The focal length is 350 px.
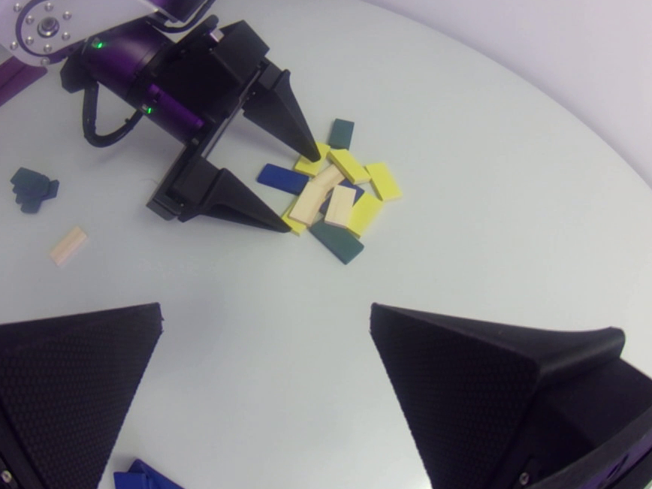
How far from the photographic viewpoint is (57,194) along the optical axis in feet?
0.892

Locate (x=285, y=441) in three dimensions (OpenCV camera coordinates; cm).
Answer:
(-2.1, 13.0, 19.9)

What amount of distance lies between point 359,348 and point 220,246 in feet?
0.439

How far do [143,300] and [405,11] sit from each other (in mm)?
671

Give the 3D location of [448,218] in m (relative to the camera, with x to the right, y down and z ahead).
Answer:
(0.114, -0.023, 0.304)

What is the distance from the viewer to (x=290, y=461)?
19.3 centimetres

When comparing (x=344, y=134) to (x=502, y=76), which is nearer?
(x=344, y=134)

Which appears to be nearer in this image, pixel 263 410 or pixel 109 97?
pixel 263 410

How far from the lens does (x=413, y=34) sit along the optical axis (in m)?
0.503

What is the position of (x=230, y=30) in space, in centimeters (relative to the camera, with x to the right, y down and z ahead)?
(-5.1, -12.3, 16.4)

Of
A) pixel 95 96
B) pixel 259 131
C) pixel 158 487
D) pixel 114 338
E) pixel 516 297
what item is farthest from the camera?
pixel 259 131

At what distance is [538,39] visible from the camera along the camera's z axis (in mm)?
426

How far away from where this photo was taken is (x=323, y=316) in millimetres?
247

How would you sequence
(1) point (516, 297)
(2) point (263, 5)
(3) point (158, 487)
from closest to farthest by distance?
(3) point (158, 487)
(1) point (516, 297)
(2) point (263, 5)

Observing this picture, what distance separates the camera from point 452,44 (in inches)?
19.82

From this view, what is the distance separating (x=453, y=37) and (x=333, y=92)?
35.3 cm

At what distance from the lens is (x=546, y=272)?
0.940 feet

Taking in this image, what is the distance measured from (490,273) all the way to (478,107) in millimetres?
247

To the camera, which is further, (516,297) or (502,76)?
(502,76)

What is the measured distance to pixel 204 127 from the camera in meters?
0.208

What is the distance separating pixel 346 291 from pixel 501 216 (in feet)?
0.593

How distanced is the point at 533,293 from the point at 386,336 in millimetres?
244

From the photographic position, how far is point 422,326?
84 millimetres
